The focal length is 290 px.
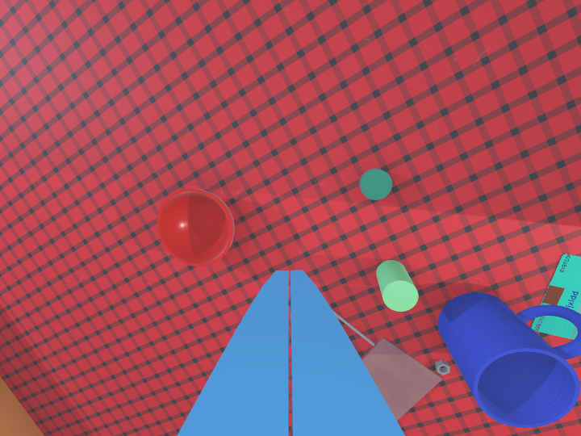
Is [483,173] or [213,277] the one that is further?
[213,277]

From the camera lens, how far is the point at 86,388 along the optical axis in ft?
1.41

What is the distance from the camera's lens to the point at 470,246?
0.29m

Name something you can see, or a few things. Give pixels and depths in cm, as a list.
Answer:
- bowl (195, 227): 33.3 cm
- mug (514, 375): 27.0 cm
- nut (442, 370): 32.2 cm
- card (562, 295): 28.5 cm
- tile (399, 376): 33.3 cm
- cylinder (396, 286): 26.0 cm

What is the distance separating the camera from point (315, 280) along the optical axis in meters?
0.33

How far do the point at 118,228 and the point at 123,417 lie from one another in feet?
0.97

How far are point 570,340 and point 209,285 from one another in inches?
15.47

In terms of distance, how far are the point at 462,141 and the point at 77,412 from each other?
64.2cm

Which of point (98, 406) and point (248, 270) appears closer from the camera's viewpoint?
point (248, 270)

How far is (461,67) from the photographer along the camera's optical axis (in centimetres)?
25.6

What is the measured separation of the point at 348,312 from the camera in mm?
329

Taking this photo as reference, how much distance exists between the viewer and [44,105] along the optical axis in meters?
0.34

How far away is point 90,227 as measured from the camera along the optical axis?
14.27 inches

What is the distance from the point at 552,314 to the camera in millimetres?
259

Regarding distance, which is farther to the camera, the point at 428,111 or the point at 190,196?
the point at 190,196

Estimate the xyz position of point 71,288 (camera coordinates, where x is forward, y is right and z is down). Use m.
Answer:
(0.390, -0.298, 0.096)

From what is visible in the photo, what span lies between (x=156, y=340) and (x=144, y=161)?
9.28 inches

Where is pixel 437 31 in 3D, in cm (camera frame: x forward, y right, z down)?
(25.4, 13.0, -16.4)
